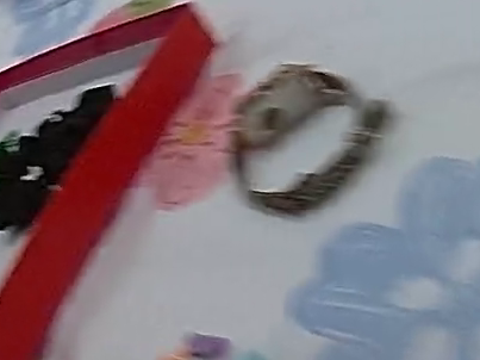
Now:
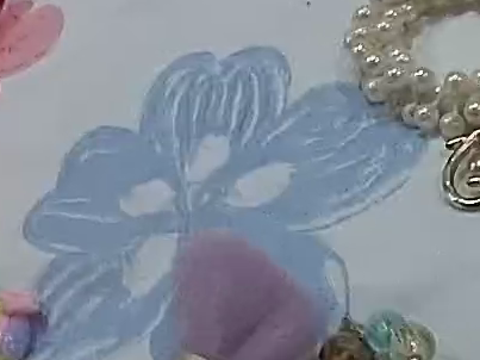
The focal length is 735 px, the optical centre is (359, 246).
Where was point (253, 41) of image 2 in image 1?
out of view
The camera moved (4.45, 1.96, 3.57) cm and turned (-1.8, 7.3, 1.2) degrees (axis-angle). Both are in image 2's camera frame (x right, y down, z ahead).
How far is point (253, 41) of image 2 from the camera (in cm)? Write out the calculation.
In image 1: out of view, so can't triangulate
Depth by eye ≈ 20.7 cm
